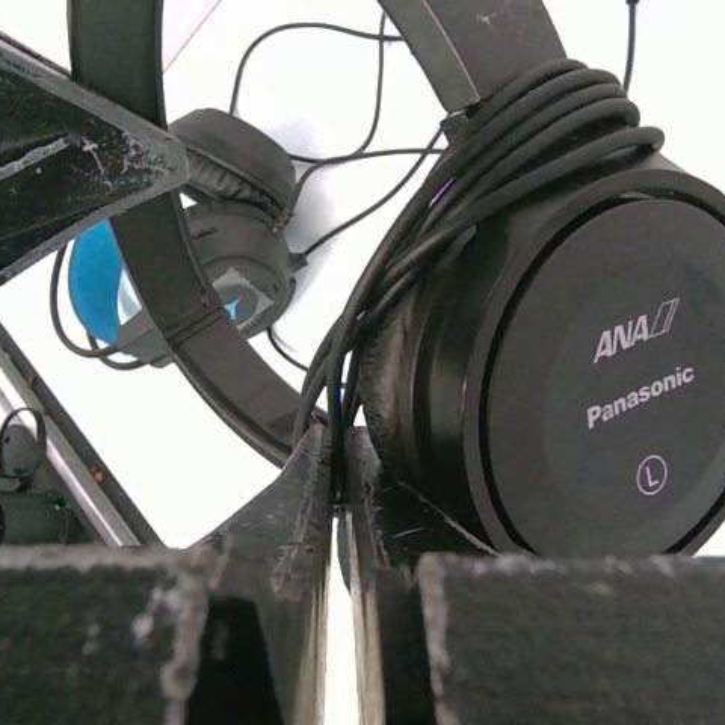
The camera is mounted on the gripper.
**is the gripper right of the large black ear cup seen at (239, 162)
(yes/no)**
Yes

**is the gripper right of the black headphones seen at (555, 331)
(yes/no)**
No

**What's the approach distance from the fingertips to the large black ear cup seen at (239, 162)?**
27.9 centimetres

